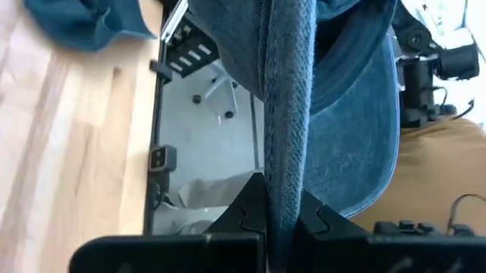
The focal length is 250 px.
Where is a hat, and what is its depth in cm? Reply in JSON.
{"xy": [81, 23], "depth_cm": 40.5}
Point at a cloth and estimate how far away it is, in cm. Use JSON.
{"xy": [338, 143], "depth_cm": 17.3}
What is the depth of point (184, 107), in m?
1.805
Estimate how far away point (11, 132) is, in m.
0.317
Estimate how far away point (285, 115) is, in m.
0.072
